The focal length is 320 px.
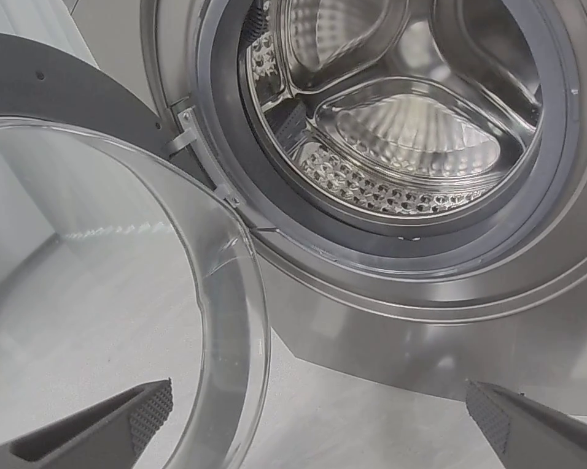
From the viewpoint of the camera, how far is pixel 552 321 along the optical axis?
23.5cm

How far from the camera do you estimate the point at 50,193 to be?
224.6cm

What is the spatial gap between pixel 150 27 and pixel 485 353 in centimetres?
49.0

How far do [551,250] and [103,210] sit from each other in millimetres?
2224

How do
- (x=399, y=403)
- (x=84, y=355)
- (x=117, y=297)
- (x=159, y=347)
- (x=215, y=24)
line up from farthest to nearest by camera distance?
(x=117, y=297) > (x=84, y=355) > (x=159, y=347) > (x=399, y=403) > (x=215, y=24)

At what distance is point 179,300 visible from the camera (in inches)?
42.27

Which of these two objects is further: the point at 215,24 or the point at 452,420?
the point at 452,420

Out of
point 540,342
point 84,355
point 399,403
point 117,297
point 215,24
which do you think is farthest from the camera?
point 117,297

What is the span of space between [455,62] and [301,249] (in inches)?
13.23

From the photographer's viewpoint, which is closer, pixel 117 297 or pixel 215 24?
pixel 215 24

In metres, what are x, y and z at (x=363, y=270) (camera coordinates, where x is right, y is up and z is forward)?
(0.071, -0.037, 0.318)

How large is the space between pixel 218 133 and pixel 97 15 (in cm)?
20.5

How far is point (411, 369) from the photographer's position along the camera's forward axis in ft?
1.39

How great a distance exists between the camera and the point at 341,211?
14.58 inches

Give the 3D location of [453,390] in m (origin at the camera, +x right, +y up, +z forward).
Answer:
(0.231, -0.231, 0.409)

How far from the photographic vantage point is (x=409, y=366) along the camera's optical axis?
1.372 feet

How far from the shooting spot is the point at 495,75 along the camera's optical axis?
0.36m

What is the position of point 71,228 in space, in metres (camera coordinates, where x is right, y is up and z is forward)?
(-1.955, 0.043, 2.509)

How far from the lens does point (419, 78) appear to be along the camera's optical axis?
0.43m

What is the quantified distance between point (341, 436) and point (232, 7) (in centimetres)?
60.0

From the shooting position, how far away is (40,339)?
1.34 metres

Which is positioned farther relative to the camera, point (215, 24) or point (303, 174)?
point (303, 174)

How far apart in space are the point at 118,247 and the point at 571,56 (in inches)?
85.10
